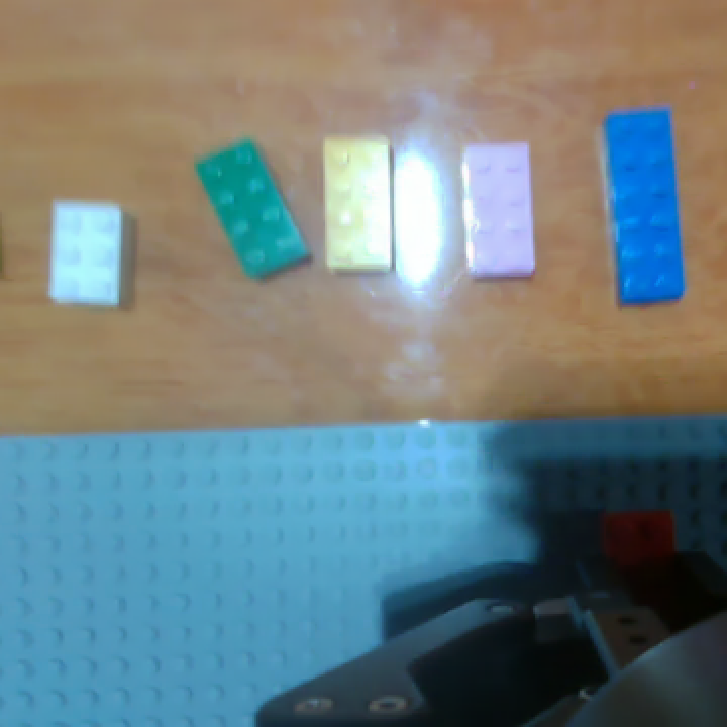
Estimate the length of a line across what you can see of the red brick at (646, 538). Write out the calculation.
True span ≈ 1.5 cm
Endpoints: (602, 541), (672, 537)
Span in the image = √((672 − 602)² + (541 − 537)²) = 70 px
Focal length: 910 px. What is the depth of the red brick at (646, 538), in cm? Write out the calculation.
Distance from the camera = focal length × true span / span in the image = 910 × 1.5 / 70 = 19.5 cm
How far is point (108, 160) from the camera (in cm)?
23.4
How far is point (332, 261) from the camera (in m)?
0.23
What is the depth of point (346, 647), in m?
0.23
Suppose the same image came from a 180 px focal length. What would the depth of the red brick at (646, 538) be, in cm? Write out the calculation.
Distance from the camera = focal length × true span / span in the image = 180 × 1.5 / 70 = 3.9 cm
